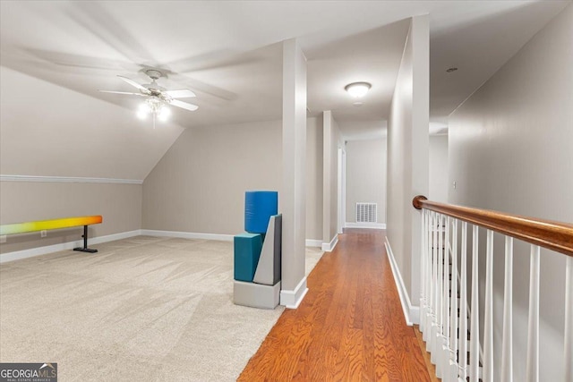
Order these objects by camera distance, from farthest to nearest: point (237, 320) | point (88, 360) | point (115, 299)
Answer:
point (115, 299), point (237, 320), point (88, 360)

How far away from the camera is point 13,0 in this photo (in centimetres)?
192

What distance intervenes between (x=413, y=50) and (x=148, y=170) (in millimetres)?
5456

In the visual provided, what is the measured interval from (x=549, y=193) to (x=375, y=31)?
6.20 feet

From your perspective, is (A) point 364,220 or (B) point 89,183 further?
(A) point 364,220

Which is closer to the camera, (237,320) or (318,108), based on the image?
(237,320)

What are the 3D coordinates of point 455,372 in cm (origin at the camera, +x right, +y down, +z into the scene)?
(79, 86, 130)

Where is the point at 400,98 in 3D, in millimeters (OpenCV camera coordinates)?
(1213, -980, 2928)

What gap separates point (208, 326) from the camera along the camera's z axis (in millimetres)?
2062

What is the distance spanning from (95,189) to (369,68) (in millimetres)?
5054

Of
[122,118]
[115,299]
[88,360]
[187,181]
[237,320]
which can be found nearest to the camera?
[88,360]

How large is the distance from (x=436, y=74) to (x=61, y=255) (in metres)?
5.71

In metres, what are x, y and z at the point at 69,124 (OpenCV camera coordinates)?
(-3.05, -0.93, 3.87)

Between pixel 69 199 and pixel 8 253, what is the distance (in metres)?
1.12

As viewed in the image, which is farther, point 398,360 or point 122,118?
point 122,118

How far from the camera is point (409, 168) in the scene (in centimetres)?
230

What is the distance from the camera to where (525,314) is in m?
2.35

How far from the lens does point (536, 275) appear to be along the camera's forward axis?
0.74m

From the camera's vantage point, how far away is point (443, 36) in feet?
7.73

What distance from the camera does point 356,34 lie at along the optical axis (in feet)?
7.62

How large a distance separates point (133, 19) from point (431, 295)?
2.93 metres

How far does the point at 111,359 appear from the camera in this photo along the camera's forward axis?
1.67 meters

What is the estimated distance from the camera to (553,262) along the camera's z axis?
2070 mm
